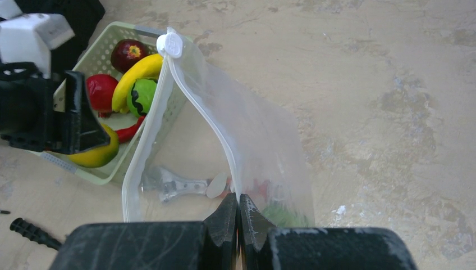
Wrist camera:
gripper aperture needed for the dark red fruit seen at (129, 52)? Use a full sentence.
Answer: Measured across, the dark red fruit seen at (129, 52) comes to 80 mm.
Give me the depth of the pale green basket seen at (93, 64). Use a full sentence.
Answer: From where the picture was taken, the pale green basket seen at (93, 64) is about 491 mm away.
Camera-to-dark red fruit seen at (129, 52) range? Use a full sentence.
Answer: In camera coordinates, the dark red fruit seen at (129, 52) has a depth of 475 mm.
